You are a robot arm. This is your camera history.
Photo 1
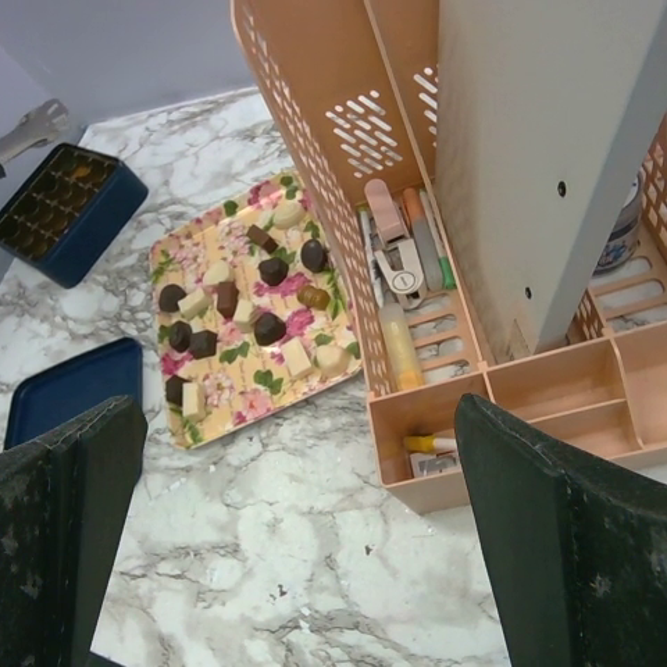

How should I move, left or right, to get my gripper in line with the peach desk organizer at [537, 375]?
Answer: right
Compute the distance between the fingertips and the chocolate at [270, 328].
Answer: 39.4 centimeters
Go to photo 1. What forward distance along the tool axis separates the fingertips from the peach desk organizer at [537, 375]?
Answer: 13.8 centimeters
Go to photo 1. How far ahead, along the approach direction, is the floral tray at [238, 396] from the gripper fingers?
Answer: 22.1 centimeters
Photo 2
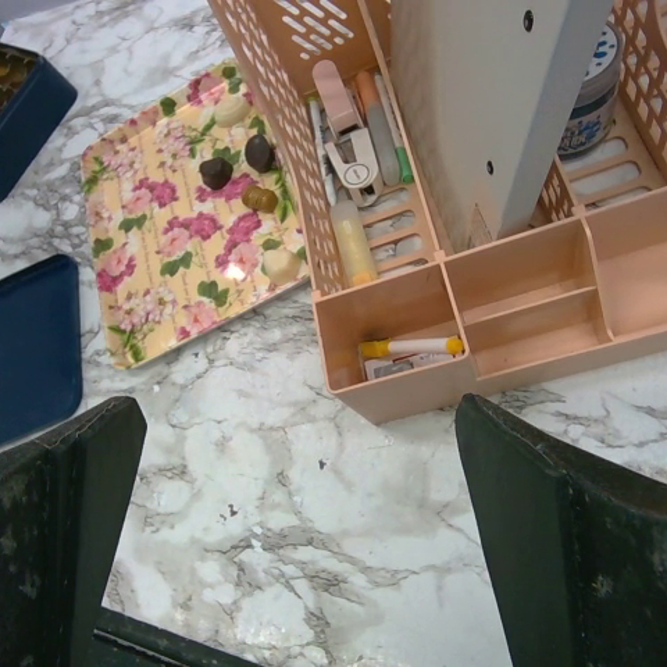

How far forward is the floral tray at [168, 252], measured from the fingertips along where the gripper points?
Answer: 31.8 centimeters
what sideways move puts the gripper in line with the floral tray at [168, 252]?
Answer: 13.6 centimeters to the left
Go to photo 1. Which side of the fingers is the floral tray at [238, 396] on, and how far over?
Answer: 7.2 centimeters to the left
